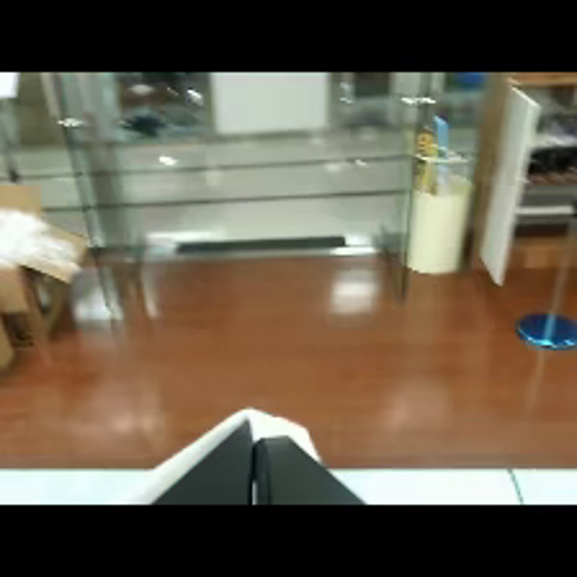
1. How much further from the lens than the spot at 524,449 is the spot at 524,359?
18.7 cm
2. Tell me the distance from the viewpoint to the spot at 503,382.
107.6 cm
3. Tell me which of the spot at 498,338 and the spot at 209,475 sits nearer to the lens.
The spot at 209,475
